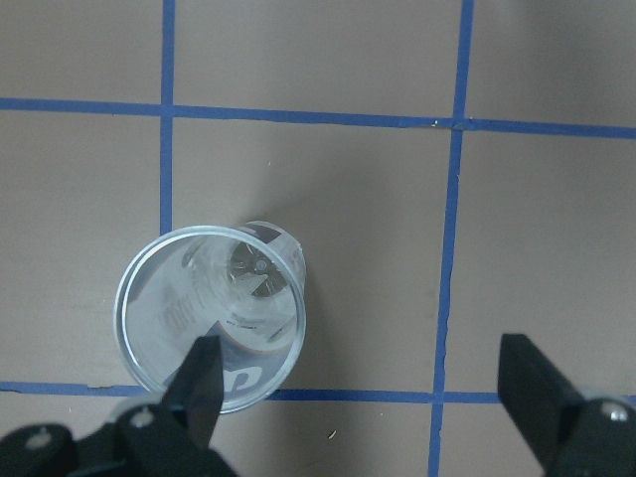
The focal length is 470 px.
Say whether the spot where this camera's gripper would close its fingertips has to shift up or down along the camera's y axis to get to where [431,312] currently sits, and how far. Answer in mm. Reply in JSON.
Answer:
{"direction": "down", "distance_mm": 26}

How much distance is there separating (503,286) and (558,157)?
11.9 centimetres

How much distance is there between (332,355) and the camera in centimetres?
39.3

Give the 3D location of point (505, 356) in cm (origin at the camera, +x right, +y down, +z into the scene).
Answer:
(5.4, 3.6, 13.9)

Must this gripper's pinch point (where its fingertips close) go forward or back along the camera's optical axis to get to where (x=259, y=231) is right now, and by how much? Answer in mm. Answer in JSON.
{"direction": "forward", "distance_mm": 214}

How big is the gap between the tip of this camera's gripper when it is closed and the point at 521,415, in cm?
5.4

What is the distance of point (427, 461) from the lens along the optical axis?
1.317 feet

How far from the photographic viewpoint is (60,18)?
368 mm

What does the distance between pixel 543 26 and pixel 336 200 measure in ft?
0.736

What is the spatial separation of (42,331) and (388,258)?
0.960 feet

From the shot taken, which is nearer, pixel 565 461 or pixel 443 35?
pixel 565 461

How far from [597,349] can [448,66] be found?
275 millimetres

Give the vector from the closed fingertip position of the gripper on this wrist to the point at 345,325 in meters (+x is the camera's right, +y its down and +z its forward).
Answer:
(0.005, 0.036, 0.233)

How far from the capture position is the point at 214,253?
36.8 centimetres

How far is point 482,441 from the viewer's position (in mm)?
403

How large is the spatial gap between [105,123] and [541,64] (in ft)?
1.184

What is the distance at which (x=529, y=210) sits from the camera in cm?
39.3

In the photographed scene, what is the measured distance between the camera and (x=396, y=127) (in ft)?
1.263

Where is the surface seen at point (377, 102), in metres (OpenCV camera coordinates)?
(0.042, -0.110, 0.383)

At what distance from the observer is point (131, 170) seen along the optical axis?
37.8 centimetres

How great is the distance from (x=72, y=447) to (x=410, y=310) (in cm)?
32.2

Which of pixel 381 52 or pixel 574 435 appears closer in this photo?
pixel 574 435

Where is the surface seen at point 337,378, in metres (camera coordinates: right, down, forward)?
(0.009, 0.120, 0.394)

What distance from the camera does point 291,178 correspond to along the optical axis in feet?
1.259
